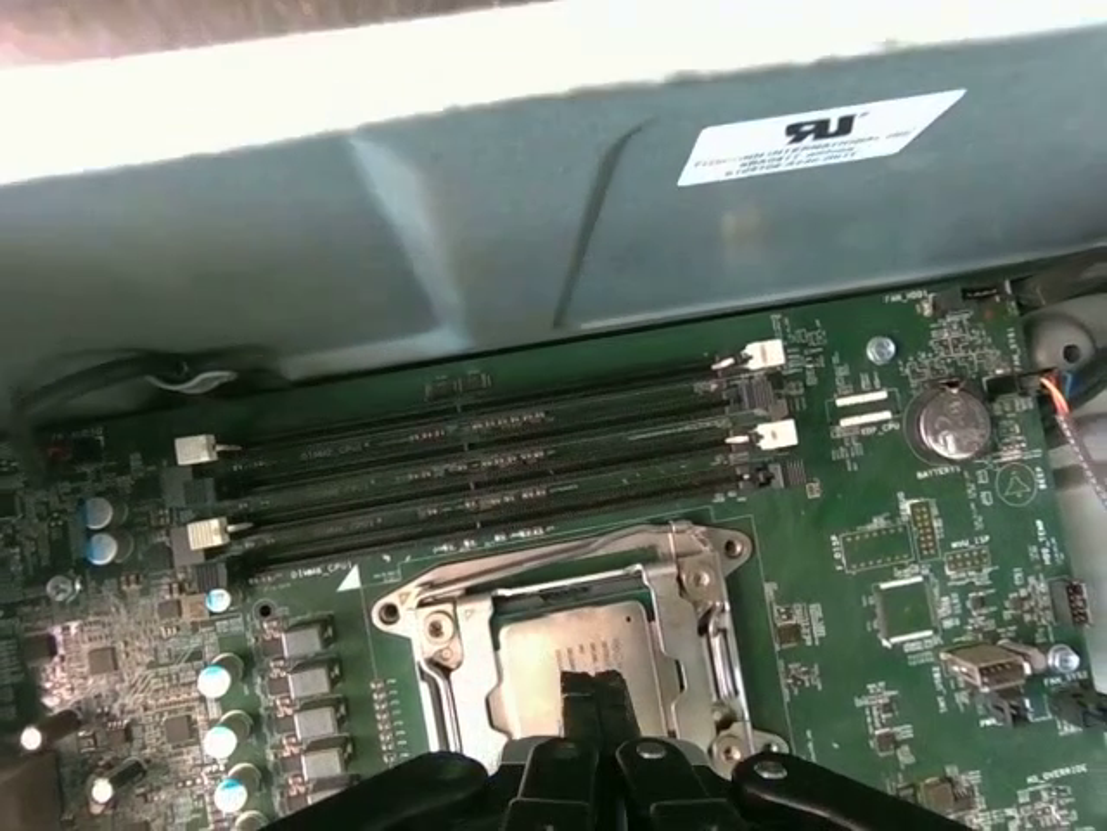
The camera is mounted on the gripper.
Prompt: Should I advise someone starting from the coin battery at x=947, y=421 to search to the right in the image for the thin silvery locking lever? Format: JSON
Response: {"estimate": "no"}

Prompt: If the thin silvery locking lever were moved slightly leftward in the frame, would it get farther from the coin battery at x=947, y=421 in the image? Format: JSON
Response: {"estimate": "yes"}

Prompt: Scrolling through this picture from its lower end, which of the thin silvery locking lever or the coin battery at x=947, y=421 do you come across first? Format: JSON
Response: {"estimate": "the thin silvery locking lever"}

